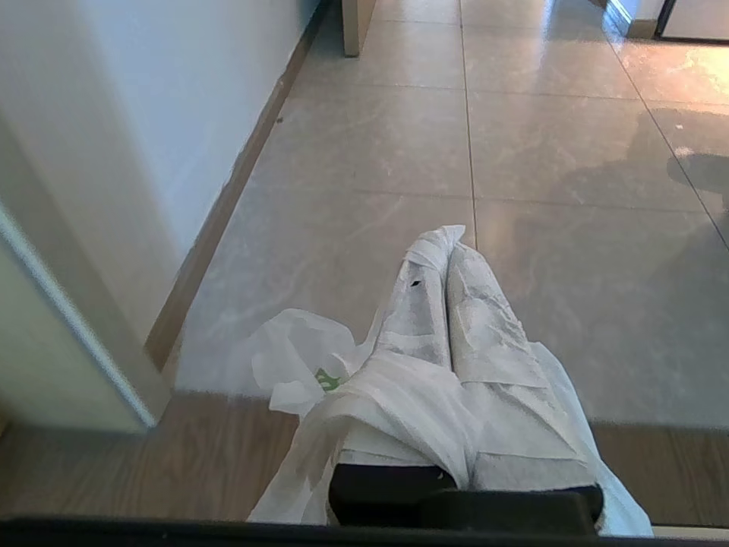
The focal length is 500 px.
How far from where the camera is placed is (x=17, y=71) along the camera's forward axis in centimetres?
58.8

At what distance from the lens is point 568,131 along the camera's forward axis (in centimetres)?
150.1

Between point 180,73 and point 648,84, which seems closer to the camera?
point 180,73

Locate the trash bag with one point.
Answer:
[393, 403]

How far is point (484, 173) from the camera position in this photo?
52.98 inches

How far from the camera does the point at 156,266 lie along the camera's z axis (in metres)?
0.919

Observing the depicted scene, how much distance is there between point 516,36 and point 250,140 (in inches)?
52.18

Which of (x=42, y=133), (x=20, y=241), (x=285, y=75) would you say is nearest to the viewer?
(x=20, y=241)

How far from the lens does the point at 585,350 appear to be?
93.5 cm

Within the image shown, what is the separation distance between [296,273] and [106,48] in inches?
20.96

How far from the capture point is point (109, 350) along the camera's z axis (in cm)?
70.4

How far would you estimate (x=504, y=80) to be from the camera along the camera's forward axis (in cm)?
174.2

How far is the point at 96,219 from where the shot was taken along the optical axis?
744mm

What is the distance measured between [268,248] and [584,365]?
72.3cm

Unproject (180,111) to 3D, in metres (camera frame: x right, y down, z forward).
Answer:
(-0.357, -0.315, 0.977)

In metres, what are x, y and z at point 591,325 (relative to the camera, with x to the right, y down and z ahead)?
(0.465, 0.107, 0.979)

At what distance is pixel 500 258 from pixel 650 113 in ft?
3.058

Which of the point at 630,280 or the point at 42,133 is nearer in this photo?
the point at 42,133
